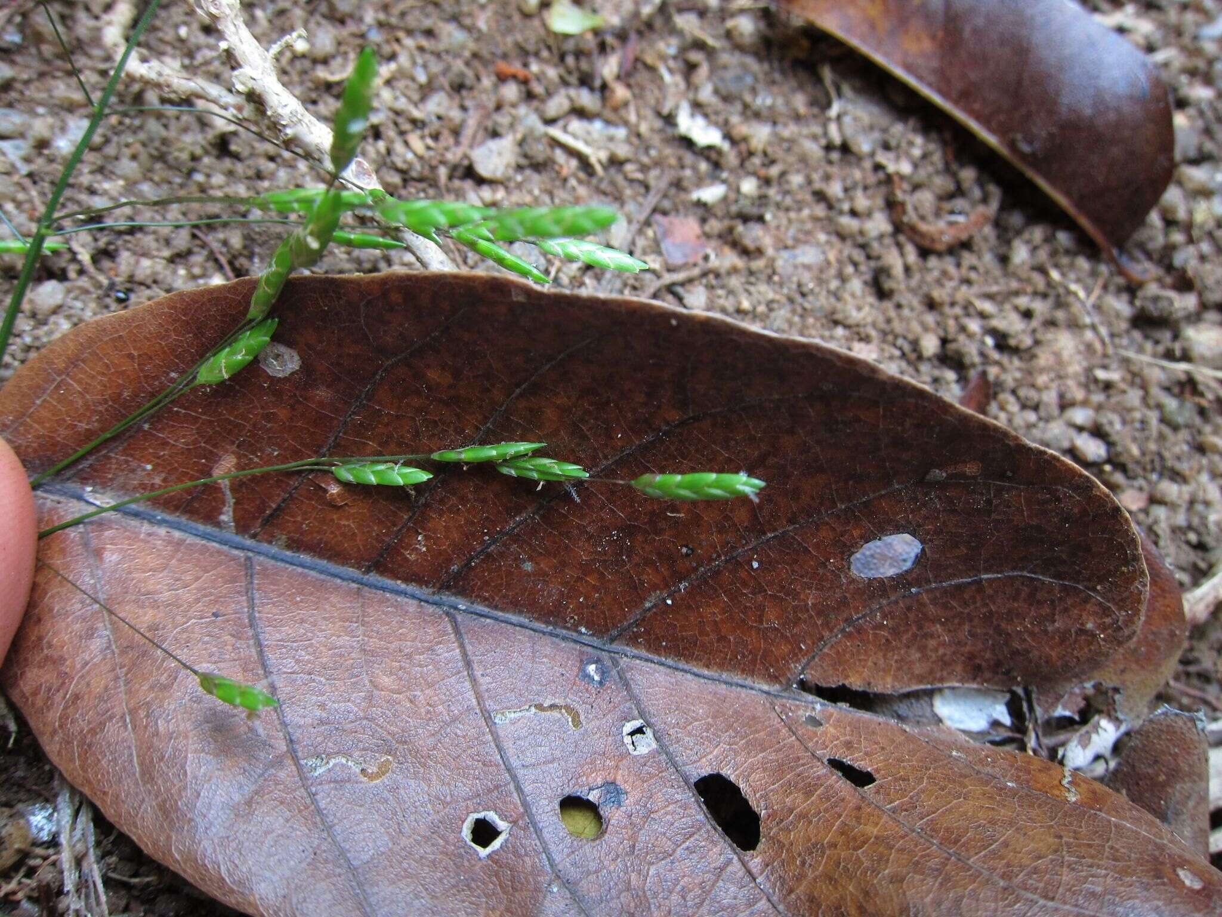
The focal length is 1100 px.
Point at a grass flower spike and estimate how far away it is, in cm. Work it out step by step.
Position in the image: (698, 486)
Opposite edges: (632, 485), (762, 486)
Apparent span = √((762 - 632)² + (486 - 485)²) = 130 px
Physical span ≈ 1.3 cm
Depth = focal length × physical span / apparent span = 1100 × 1.3 / 130 = 11.0 cm
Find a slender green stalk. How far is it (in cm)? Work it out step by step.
Position in the image: (233, 474)
Opposite edges: (38, 533), (426, 452)
Apparent span = √((426 - 38)² + (533 - 452)²) = 396 px
Physical span ≈ 4.3 cm
Depth = focal length × physical span / apparent span = 1100 × 4.3 / 396 = 11.9 cm
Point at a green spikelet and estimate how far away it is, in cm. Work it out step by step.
Position in the image: (543, 222)
Opposite edges: (465, 229), (619, 217)
Apparent span = √((619 - 465)² + (229 - 217)²) = 154 px
Physical span ≈ 1.4 cm
Depth = focal length × physical span / apparent span = 1100 × 1.4 / 154 = 10.0 cm
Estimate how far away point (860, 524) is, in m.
0.119
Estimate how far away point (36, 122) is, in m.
0.142
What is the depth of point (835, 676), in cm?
12.4
